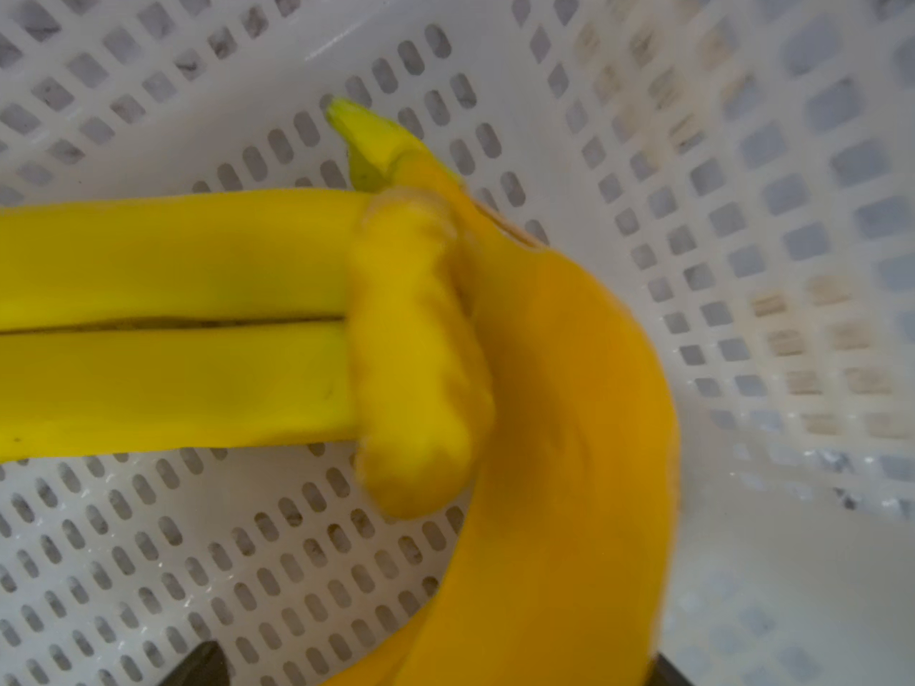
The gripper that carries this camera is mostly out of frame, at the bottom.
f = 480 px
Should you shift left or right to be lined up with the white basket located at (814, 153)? The white basket located at (814, 153)? right.
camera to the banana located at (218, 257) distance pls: That's 10cm.
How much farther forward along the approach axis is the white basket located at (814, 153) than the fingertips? Something like 3cm.
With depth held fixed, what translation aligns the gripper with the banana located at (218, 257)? Approximately 5cm left and 7cm up.
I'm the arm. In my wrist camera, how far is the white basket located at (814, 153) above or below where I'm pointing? Moving 9cm up aligns it.
